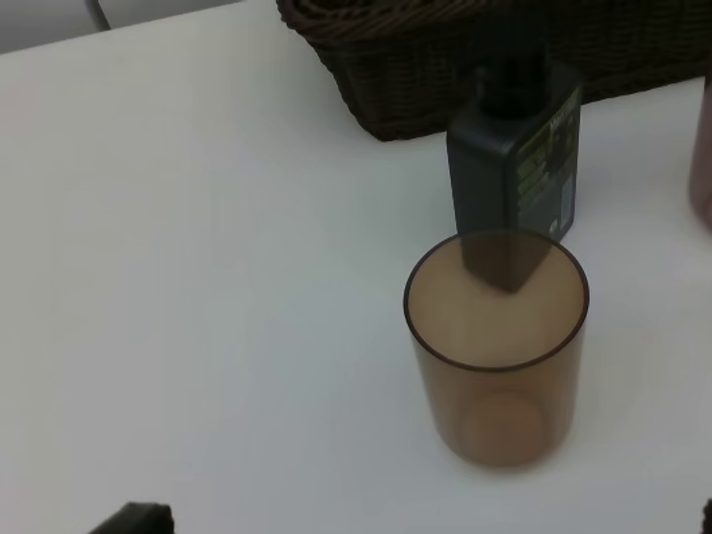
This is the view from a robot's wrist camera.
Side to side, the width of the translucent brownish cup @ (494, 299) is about 6.4 cm.
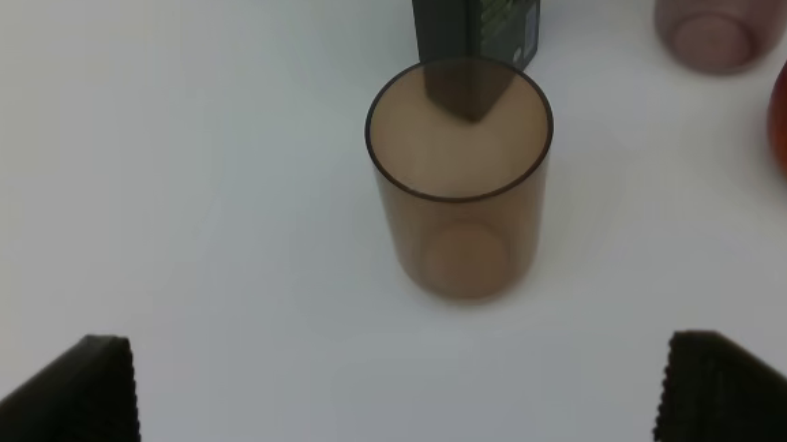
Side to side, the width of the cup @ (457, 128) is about 6.7 cm.
